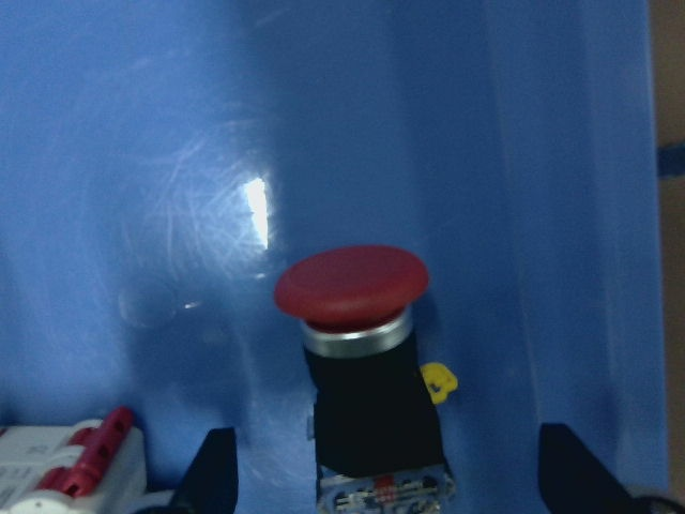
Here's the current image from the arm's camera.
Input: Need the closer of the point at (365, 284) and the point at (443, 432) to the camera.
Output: The point at (365, 284)
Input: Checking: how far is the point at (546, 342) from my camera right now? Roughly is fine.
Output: Approximately 156 millimetres
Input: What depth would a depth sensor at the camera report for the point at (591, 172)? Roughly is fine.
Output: Approximately 140 millimetres
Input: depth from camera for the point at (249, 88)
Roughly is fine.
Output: Approximately 129 millimetres
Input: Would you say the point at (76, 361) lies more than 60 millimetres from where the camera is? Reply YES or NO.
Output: YES
